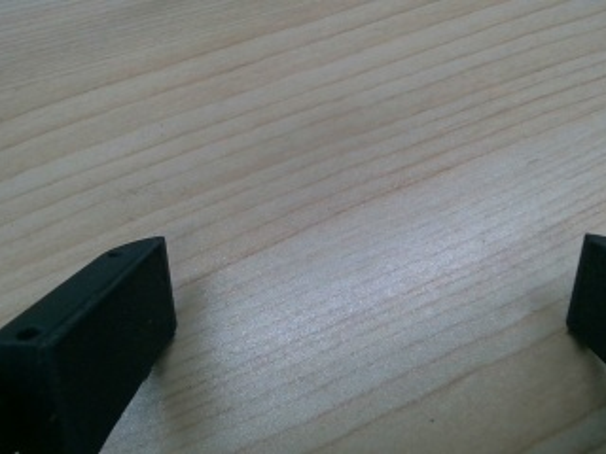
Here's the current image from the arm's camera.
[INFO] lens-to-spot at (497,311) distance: 4.9 inches
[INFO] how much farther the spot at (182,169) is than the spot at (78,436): 3.5 inches
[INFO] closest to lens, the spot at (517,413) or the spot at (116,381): The spot at (116,381)
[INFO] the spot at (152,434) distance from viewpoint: 4.5 inches
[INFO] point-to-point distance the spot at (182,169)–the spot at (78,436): 4.1 inches
